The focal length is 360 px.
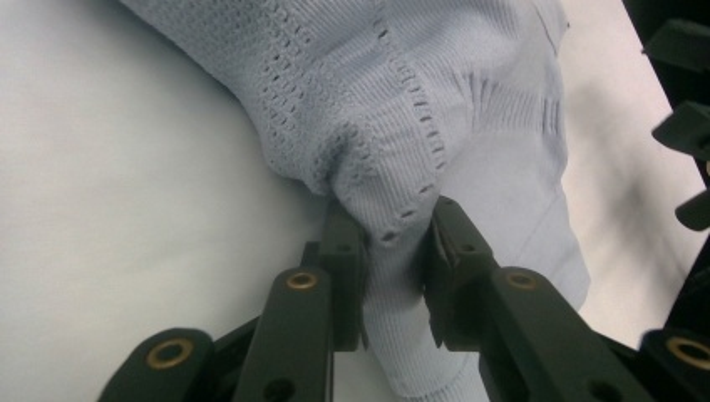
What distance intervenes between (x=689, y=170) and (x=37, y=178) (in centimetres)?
55.6

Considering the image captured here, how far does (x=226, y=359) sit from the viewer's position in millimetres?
65

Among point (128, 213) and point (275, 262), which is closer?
point (128, 213)

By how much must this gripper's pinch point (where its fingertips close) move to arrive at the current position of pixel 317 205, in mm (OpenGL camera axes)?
(-24, 6, -26)

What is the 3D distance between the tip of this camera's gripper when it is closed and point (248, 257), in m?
0.048

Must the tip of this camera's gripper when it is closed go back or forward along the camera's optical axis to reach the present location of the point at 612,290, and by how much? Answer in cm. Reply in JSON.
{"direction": "forward", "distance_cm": 14.1}

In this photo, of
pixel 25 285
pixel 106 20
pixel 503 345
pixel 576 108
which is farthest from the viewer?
pixel 576 108

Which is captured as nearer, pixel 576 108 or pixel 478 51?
pixel 478 51

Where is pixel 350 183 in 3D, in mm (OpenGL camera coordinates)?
(-1, 4, -82)

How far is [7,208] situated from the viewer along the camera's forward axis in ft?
0.306

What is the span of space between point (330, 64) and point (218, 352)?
6.5cm

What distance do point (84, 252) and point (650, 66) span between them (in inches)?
21.08

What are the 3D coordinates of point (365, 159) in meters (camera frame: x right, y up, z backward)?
(0.002, 0.009, -0.078)

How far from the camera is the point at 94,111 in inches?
4.27

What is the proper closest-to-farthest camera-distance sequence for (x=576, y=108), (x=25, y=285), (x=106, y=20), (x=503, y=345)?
(x=503, y=345), (x=25, y=285), (x=106, y=20), (x=576, y=108)

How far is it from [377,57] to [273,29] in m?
0.025

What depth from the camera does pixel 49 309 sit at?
93mm

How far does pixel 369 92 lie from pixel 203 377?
6.3 cm

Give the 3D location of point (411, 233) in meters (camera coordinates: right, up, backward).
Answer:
(0.013, -0.008, -0.086)

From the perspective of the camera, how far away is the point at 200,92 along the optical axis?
127 millimetres

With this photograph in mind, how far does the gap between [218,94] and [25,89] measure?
5.3cm

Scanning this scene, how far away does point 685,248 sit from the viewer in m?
0.350

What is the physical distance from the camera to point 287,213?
0.442 ft

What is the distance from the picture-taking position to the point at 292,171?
0.319 feet

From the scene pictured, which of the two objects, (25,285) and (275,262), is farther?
(275,262)

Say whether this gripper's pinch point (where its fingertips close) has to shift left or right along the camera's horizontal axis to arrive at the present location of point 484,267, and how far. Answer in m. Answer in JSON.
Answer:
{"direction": "right", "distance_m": 0.018}

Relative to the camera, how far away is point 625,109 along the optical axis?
338mm
